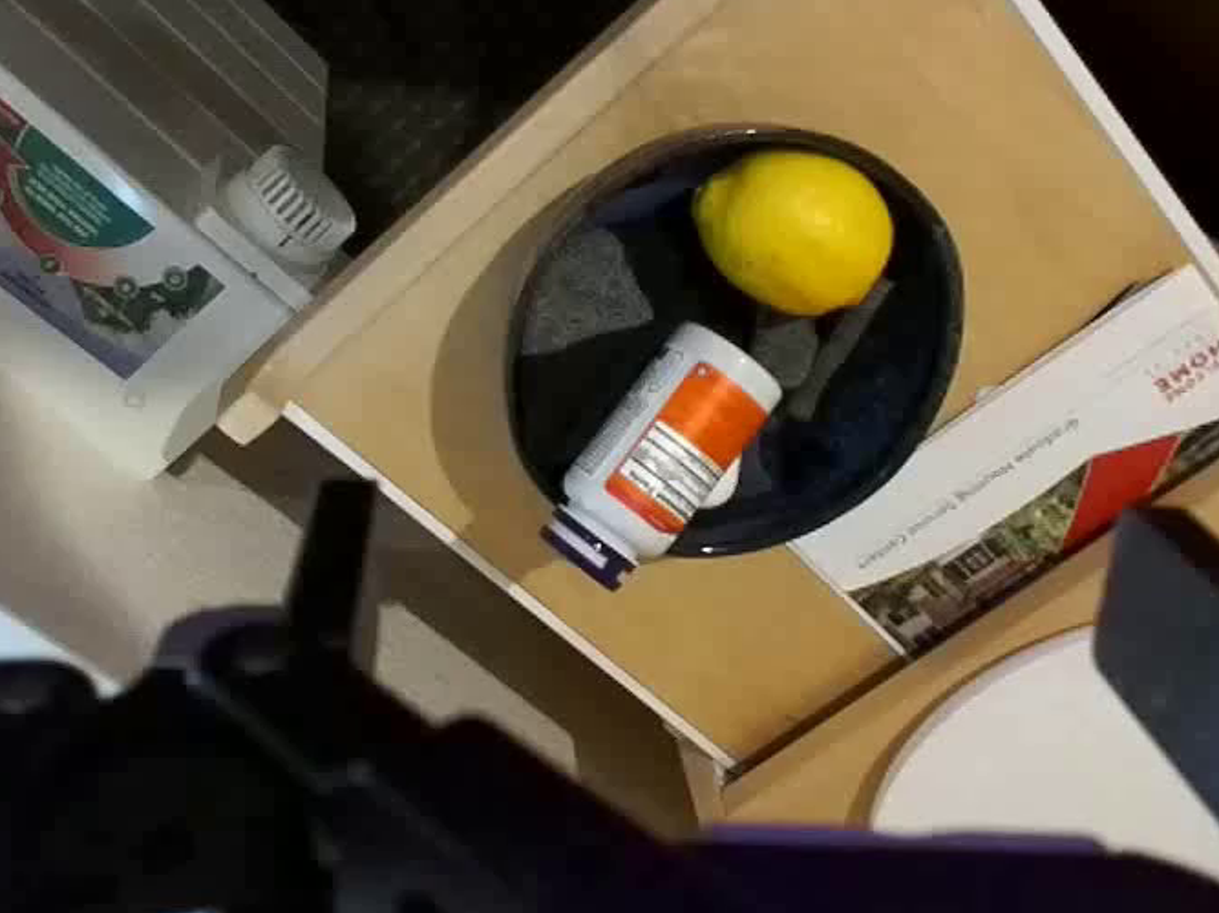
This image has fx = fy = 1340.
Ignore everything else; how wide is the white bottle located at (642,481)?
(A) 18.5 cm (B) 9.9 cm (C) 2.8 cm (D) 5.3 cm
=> (D) 5.3 cm
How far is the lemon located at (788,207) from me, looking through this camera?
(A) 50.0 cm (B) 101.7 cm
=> (A) 50.0 cm
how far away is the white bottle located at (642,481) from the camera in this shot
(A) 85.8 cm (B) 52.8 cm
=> (B) 52.8 cm
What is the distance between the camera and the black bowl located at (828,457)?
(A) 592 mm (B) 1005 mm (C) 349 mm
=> (A) 592 mm
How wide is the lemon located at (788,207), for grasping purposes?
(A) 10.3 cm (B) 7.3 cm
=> (B) 7.3 cm
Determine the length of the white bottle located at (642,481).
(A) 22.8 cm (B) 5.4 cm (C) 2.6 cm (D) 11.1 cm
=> (D) 11.1 cm
